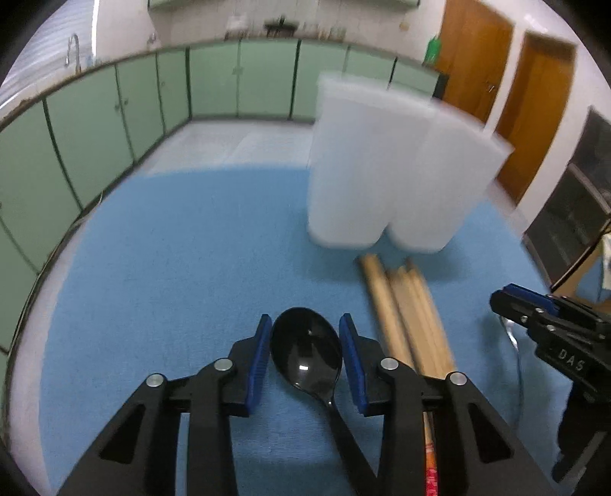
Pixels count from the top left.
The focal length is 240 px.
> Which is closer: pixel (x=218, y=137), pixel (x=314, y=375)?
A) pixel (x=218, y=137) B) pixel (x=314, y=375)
B) pixel (x=314, y=375)
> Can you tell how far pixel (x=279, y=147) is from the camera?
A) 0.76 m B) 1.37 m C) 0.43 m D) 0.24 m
B) 1.37 m
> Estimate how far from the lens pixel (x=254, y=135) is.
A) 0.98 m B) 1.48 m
B) 1.48 m
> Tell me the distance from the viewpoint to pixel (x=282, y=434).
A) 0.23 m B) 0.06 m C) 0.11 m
C) 0.11 m
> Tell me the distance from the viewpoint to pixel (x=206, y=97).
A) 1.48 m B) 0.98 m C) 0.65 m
A) 1.48 m
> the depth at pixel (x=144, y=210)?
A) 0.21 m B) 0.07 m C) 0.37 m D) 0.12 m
A) 0.21 m
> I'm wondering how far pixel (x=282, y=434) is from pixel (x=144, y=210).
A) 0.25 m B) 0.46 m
A) 0.25 m
